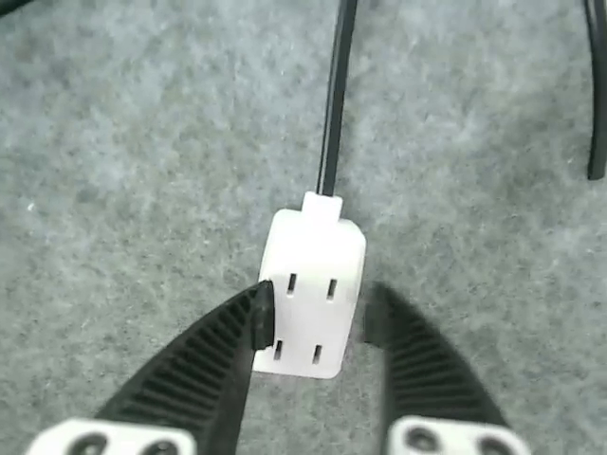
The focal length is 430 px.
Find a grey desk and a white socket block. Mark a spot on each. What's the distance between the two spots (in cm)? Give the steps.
Grey desk: pixel (114, 142), depth ≈ 13.1 cm
White socket block: pixel (318, 248), depth ≈ 12.7 cm
Gap in the image plane ≈ 7.0 cm
Depth gap = 13.1 - 12.7 = 0.4 cm
Straight-line distance = √(gap in the image plane² + depth gap²) = √(7.0² + 0.4²) = 7.0 cm
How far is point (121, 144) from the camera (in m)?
0.131
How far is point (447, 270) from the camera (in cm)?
15.1
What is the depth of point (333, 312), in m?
0.129
